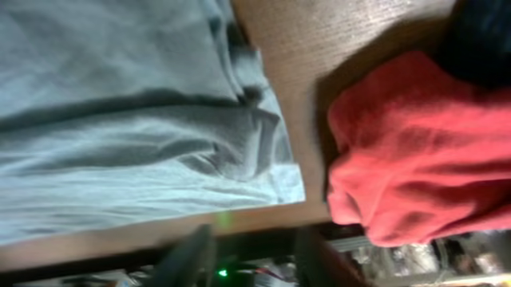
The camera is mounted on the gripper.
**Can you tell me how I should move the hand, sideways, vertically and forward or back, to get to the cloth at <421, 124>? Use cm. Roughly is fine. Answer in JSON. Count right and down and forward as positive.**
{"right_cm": 7, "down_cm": -4, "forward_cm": 2}

